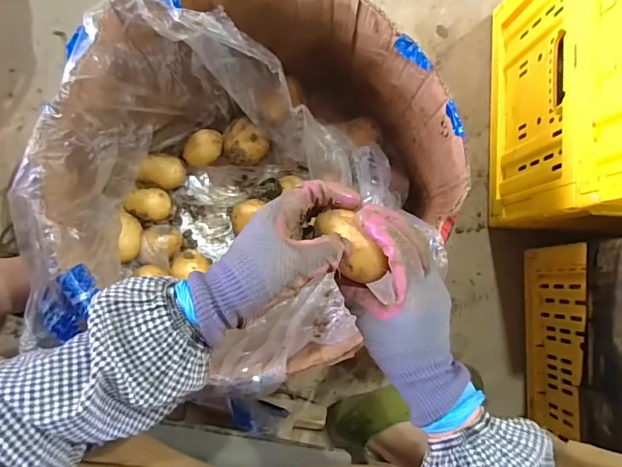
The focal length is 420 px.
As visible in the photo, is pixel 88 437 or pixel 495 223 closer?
pixel 88 437

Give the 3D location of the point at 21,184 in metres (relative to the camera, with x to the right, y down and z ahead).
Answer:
(-0.268, -0.046, 0.408)

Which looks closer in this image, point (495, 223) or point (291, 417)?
point (291, 417)

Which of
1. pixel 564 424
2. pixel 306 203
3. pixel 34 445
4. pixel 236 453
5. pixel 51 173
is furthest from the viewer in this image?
pixel 564 424

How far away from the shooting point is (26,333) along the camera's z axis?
446 mm

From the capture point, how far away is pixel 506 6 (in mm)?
704

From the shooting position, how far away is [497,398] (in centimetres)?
69.8

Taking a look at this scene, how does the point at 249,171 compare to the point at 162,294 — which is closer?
the point at 162,294

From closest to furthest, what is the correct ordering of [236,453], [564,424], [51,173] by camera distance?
[51,173] → [236,453] → [564,424]

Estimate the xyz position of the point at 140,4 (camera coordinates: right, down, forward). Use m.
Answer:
(-0.176, -0.237, 0.449)

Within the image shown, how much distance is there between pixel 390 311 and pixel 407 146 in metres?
0.374

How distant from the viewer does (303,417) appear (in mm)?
644

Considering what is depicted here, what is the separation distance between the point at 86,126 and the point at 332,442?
21.30 inches

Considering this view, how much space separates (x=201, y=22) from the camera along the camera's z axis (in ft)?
1.510

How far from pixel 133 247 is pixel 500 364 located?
2.012ft

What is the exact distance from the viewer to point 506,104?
27.79 inches

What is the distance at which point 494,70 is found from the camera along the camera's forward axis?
73.5 cm

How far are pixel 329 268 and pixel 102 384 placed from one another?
160 mm

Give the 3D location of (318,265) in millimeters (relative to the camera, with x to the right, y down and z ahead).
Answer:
(6, 23, 302)

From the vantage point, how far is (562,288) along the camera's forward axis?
628 millimetres

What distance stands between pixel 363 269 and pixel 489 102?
21.59 inches

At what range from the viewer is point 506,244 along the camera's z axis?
2.341 feet

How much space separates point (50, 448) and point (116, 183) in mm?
389
